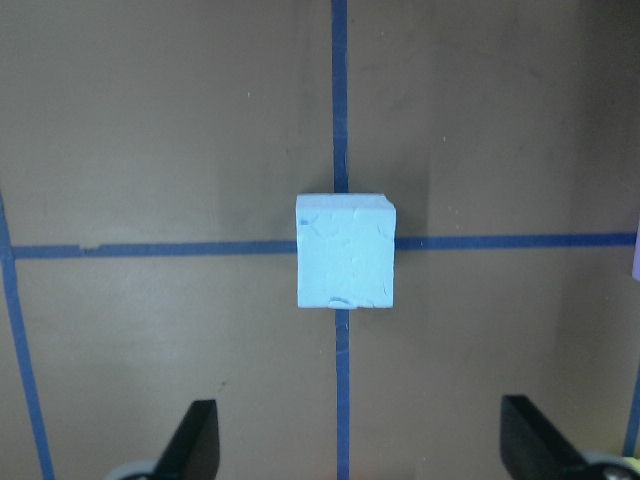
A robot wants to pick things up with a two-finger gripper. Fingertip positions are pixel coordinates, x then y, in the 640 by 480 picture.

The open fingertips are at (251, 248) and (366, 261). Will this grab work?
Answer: No

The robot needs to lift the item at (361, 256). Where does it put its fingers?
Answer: [[282, 247], [403, 246]]

